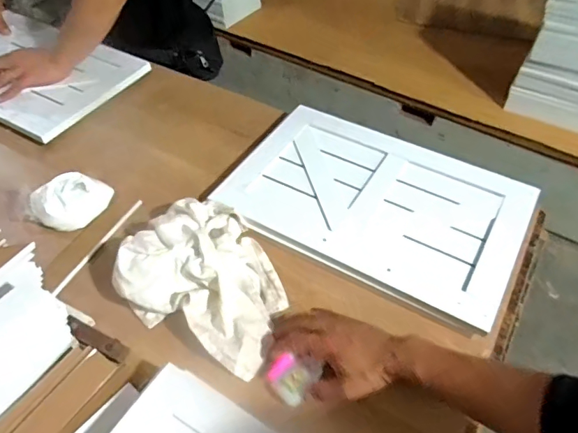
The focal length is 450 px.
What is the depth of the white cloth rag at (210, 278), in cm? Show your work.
Endpoints: (118, 247), (270, 332)
Actual span ≈ 22.8 cm
Span in the image = √((270 − 118)² + (332 − 247)²) = 174 px
Distance = focal length × actual span ÷ span in the image = 450 × 22.8 ÷ 174 = 59.0 cm
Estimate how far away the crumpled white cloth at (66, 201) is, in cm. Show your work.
Endpoints: (29, 196), (113, 196)
Actual span ≈ 12.8 cm
Span in the image = 113 − 29 = 84 px
Distance = focal length × actual span ÷ span in the image = 450 × 12.8 ÷ 84 = 68.6 cm
